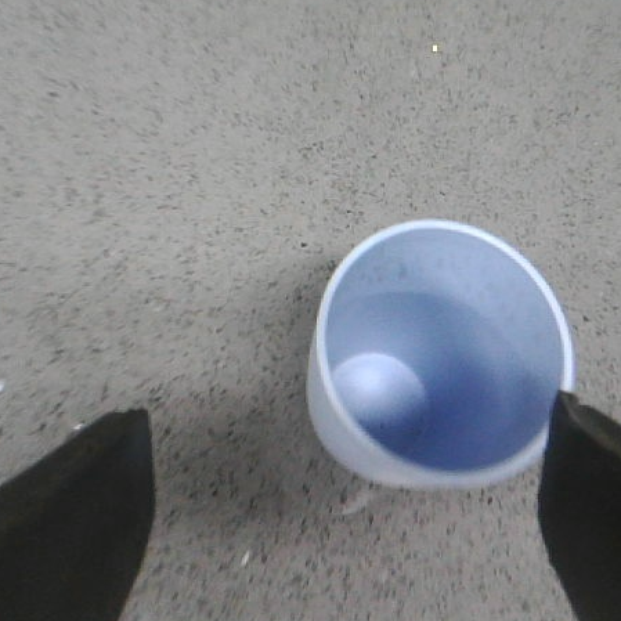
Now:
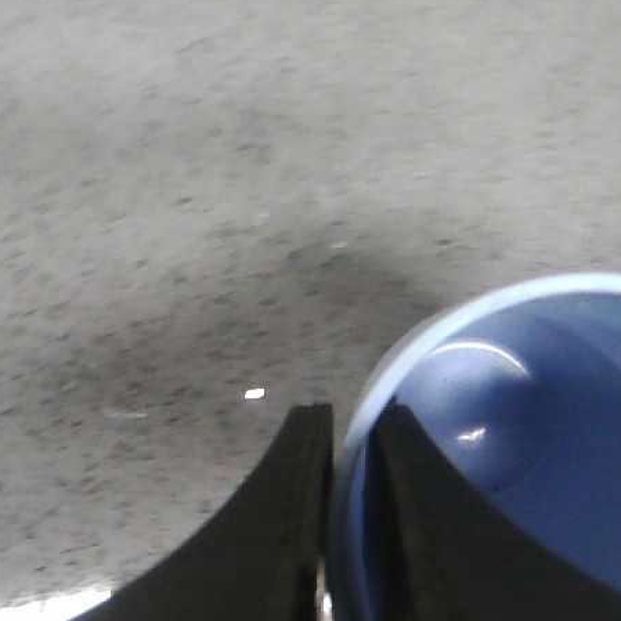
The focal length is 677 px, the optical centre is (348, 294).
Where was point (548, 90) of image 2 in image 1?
[570, 186]
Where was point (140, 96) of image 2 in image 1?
[281, 176]
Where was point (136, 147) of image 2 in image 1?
[276, 208]
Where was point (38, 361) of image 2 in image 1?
[201, 345]
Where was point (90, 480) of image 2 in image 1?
[230, 431]
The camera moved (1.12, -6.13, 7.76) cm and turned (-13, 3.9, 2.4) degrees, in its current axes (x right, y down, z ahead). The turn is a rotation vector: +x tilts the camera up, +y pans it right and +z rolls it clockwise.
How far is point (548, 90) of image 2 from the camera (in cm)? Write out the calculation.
In image 1: (570, 186)
Lens distortion: small
With the camera's turn undone = (570, 186) rotated by (13, -3.9, -2.4) degrees = (524, 15)
Parallax in y = 15 - 90 = -75 px
Pixels from centre = 15 - 294 = -279 px
Depth = (focal length × move down - pixels from centre × move ahead) / parallax = (677 × (-6.13) - (-279) × 7.76) / (-75) = (-4150.01 - (-2165.04)) / (-75) = -1984.97 / (-75) = 26.5 cm
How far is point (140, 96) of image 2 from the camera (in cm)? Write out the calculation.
In image 1: (281, 176)
Lens distortion: small
With the camera's turn undone = (281, 176) rotated by (13, -3.9, -2.4) degrees = (219, 10)
Parallax in y = 10 - 96 = -86 px
Pixels from centre = 10 - 294 = -284 px
Depth = (focal length × move down - pixels from centre × move ahead) / parallax = (677 × (-6.13) - (-284) × 7.76) / (-86) = (-4150.01 - (-2203.84)) / (-86) = -1946.17 / (-86) = 22.6 cm
